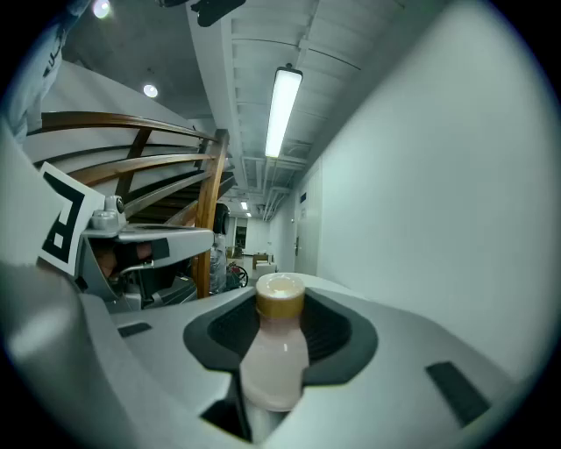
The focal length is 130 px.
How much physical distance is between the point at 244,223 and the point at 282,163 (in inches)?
107.94

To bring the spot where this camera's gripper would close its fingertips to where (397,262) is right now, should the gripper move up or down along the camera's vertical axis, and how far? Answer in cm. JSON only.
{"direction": "down", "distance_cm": 11.5}

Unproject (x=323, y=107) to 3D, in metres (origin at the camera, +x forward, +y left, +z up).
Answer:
(0.959, -0.388, 1.070)

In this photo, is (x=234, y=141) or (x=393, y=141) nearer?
(x=393, y=141)

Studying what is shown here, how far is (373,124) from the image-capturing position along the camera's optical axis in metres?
0.555

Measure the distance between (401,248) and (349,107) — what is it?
40.40 inches

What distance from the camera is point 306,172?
1.678m

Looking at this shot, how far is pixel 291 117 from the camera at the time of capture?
112.3 cm

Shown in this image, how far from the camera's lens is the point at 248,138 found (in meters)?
1.427

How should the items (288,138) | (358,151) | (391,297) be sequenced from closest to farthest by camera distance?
1. (391,297)
2. (358,151)
3. (288,138)

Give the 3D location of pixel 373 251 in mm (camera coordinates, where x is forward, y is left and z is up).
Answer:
(587, -468, -141)

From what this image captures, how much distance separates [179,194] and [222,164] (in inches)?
18.86

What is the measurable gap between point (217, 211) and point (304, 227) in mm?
1347

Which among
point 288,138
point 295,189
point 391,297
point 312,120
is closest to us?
point 391,297

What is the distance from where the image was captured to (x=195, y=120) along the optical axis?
1.820 meters

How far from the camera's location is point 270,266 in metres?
3.170

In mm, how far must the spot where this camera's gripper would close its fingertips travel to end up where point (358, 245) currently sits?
755

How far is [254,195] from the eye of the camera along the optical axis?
308.6 centimetres

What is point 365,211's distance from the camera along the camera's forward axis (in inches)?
26.18

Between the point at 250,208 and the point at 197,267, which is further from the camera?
the point at 250,208

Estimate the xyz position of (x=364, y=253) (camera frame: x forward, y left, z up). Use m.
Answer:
(0.652, -0.454, -0.163)

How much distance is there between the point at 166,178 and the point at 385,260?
2.590 m

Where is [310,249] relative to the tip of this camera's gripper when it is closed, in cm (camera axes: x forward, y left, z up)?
(127.9, -31.8, -22.7)

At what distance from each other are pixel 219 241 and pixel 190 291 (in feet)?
2.480

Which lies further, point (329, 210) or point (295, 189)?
point (295, 189)

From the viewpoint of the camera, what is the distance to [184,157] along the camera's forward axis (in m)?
0.569

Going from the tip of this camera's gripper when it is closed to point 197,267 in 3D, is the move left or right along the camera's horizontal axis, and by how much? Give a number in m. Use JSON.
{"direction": "left", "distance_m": 0.639}
